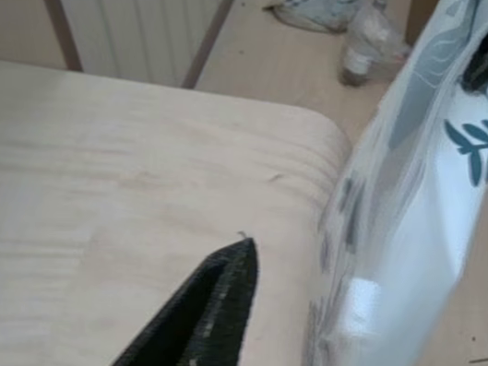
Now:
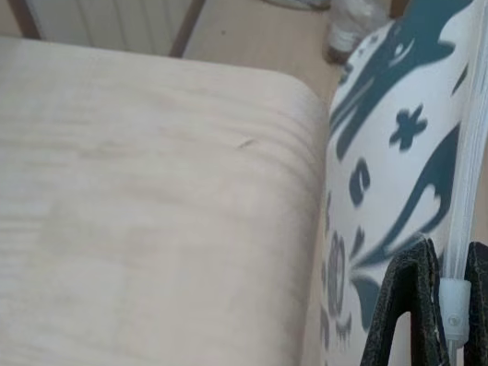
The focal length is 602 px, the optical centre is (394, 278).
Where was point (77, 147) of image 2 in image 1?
[116, 176]
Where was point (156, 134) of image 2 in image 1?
[190, 166]
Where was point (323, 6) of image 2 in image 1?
[339, 29]
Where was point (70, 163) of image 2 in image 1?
[110, 192]
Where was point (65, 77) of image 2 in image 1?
[106, 109]
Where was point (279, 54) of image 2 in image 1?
[296, 75]
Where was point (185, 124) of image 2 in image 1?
[218, 157]
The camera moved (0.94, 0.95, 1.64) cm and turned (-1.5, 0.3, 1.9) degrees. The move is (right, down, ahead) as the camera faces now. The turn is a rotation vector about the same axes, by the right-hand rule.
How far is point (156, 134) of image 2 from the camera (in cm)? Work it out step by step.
Same point in image 1: (190, 166)
Lens distortion: small
Corrected for the turn = (190, 166) rotated by (1.5, -0.3, -1.9) degrees = (182, 156)
Shift in x = 182 - 156 = 26 px
Pixels from centre = 182 - 394 = -212 px
Depth = (focal length * move right - pixels from centre * move ahead) / shift = (602 * 0.94 - (-212) * 1.64) / 26 = (565.88 - (-347.68)) / 26 = 913.56 / 26 = 35.1 cm
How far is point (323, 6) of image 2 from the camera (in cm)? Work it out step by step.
Same point in image 1: (339, 29)
Lens distortion: small
Corrected for the turn = (339, 29) rotated by (1.5, -0.3, -1.9) degrees = (327, 12)
Shift in y = 12 - 6 = 6 px, too small to triangulate
Depth by eye: about 162.3 cm
